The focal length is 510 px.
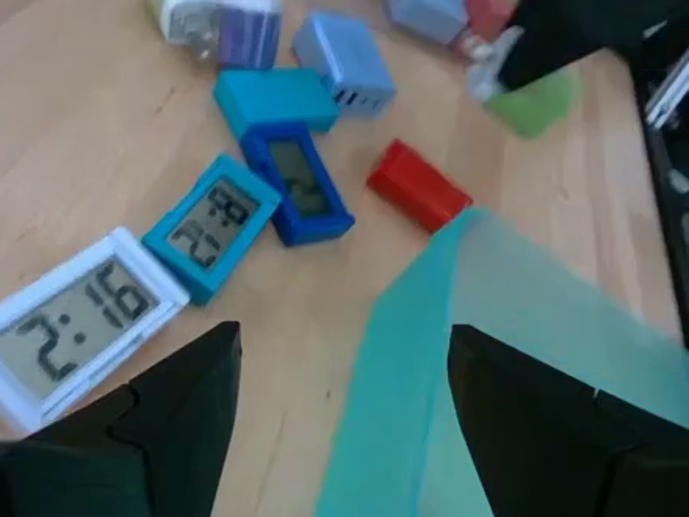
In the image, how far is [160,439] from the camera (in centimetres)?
6.0

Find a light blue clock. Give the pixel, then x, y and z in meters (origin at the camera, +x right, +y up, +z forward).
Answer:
(210,227), at (-0.056, 0.013, 0.208)

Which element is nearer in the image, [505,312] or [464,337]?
[464,337]

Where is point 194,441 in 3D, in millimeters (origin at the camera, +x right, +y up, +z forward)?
(-22, -27, 73)

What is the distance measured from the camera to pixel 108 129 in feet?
0.703

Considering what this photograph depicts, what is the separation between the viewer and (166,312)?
0.164 m

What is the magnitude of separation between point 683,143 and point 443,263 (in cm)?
68.6

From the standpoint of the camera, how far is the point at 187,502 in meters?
0.071

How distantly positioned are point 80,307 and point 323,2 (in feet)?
0.967

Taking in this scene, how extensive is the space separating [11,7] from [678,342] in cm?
47.7

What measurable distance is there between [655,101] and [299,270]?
22.14 inches

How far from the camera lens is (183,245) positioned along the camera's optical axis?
19.7 centimetres

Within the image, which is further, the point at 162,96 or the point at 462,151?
the point at 462,151

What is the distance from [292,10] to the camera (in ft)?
1.092

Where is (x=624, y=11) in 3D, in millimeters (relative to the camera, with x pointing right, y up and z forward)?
(110, 98, 210)

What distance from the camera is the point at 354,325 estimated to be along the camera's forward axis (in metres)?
0.240

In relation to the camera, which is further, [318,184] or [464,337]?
[318,184]

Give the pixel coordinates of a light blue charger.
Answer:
[342,60]

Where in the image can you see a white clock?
[64, 332]

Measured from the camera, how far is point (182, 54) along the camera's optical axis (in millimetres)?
260
